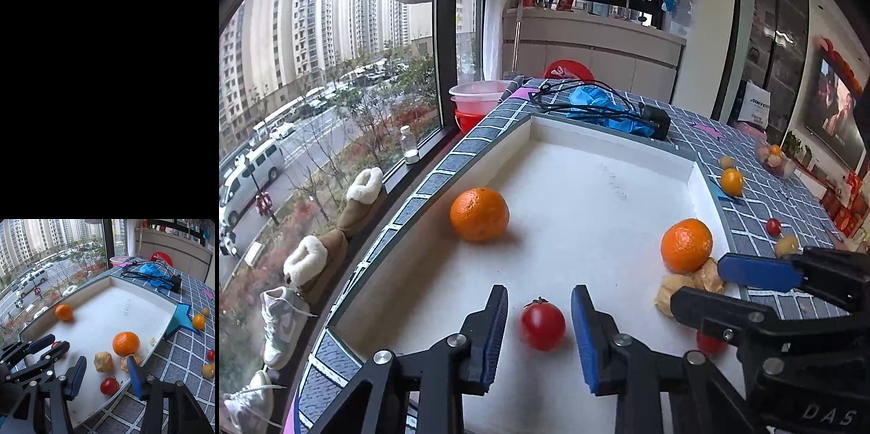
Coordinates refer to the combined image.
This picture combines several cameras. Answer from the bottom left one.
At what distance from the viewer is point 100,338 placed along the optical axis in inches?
7.01

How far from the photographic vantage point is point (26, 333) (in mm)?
174

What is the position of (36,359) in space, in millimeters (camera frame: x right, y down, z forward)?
(-139, 63, 156)

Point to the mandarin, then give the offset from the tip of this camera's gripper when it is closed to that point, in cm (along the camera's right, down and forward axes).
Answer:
(125, 344), offset (2.4, -2.0, 0.4)

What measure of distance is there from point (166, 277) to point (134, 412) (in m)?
0.41

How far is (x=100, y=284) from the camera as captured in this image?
270 mm

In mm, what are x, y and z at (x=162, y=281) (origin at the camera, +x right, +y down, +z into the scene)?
(174, -146, 268)

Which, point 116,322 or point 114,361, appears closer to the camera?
point 114,361

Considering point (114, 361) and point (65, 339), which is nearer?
point (114, 361)

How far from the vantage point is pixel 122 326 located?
0.625ft

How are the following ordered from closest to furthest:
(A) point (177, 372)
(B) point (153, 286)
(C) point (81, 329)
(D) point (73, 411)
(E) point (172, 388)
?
1. (E) point (172, 388)
2. (D) point (73, 411)
3. (A) point (177, 372)
4. (C) point (81, 329)
5. (B) point (153, 286)

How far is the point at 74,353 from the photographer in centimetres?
16.3

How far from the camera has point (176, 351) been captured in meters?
0.15

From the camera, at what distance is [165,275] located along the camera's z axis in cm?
35.3

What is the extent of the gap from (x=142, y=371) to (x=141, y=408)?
2.91 inches

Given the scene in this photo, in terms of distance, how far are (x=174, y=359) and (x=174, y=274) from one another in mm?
447

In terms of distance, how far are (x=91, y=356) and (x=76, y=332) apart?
0.06m

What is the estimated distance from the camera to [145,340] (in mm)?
168

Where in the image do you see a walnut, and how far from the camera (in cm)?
(103, 361), 12.9 cm
